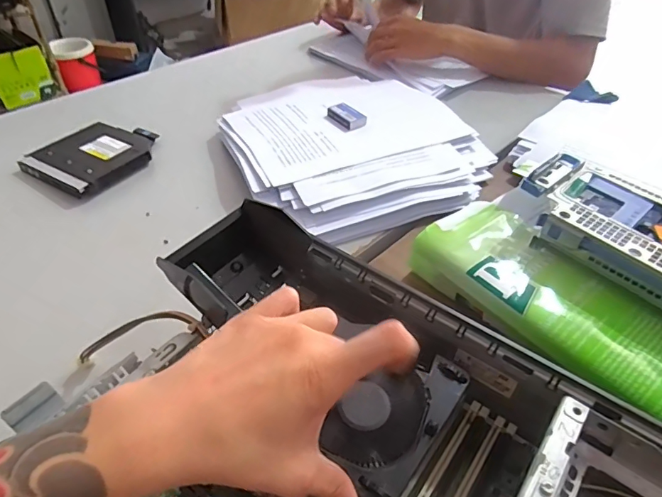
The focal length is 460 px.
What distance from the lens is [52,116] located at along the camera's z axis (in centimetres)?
77.4

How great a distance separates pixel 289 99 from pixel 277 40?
0.331 m

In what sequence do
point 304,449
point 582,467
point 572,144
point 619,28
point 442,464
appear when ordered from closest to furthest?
1. point 304,449
2. point 582,467
3. point 442,464
4. point 572,144
5. point 619,28

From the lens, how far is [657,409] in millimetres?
331

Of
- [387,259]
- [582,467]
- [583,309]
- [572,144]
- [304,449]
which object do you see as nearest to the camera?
[304,449]

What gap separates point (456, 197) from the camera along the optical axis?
0.563m

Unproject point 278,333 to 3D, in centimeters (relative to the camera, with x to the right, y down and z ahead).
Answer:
(-2.8, 4.5, 24.2)

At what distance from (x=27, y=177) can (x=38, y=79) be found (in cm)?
187.5

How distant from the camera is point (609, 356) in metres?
0.357

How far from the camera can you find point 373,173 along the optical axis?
1.824ft

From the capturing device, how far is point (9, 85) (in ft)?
6.735

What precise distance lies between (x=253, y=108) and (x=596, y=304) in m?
0.507

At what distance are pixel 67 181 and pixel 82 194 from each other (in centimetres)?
3.6

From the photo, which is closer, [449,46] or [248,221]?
[248,221]

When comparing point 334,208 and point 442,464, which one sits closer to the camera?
point 442,464

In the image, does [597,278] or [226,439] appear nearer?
[226,439]

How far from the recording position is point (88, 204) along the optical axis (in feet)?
1.838

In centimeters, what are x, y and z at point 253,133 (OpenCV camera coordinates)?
(-10.4, -15.4, 61.1)

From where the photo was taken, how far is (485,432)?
0.349 meters

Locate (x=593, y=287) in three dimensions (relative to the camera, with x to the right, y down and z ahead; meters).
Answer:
(0.236, 0.035, 0.411)

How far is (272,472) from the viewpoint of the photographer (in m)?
0.224

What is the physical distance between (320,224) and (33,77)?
219.7 centimetres

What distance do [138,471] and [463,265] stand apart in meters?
0.323
